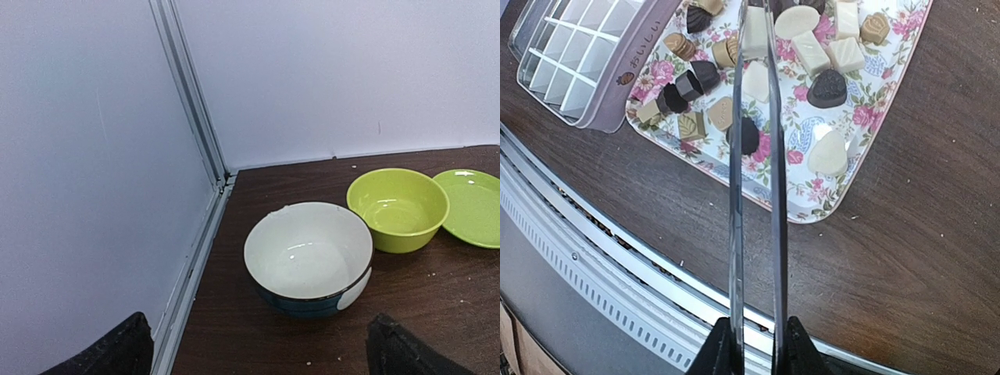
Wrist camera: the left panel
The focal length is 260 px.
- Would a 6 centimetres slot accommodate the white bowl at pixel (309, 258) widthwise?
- No
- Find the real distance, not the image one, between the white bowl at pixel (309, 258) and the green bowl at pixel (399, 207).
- 13.6 centimetres
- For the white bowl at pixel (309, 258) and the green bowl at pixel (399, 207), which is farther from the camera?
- The green bowl
